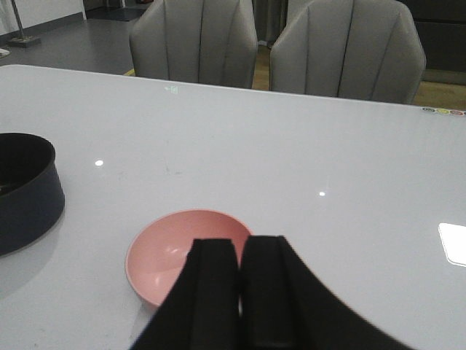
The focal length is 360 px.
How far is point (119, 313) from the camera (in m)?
0.374
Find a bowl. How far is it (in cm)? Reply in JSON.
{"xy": [156, 257], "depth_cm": 39.5}
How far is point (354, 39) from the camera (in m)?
1.141
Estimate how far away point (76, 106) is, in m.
0.834
